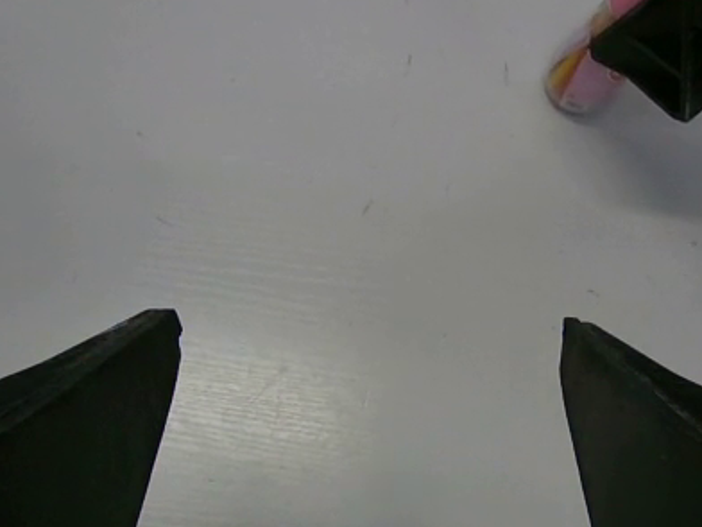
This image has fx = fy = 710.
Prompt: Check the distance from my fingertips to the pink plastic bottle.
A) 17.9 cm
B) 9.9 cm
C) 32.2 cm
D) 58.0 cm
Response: C

